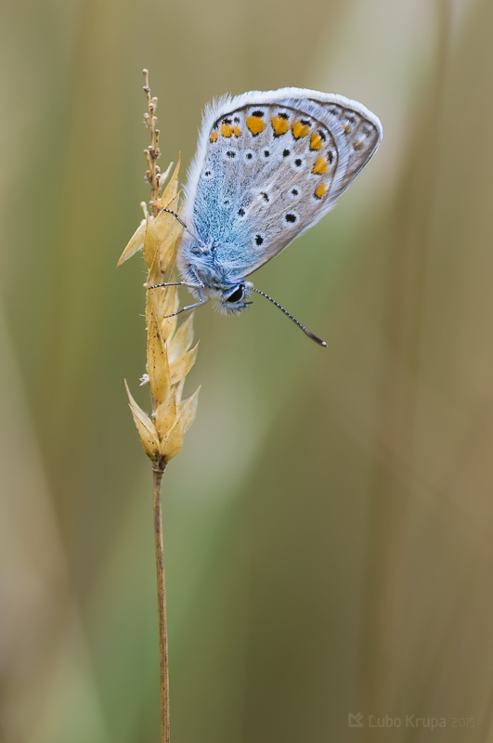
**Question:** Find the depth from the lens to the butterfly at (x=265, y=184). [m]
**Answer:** 0.04 m

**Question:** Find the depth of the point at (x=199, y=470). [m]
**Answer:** 0.04 m

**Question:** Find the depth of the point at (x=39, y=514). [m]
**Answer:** 0.05 m

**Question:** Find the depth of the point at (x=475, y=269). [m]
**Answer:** 0.05 m

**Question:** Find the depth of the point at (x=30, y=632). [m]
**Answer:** 0.04 m

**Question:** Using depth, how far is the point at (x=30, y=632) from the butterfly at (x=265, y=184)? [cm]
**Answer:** 4 cm

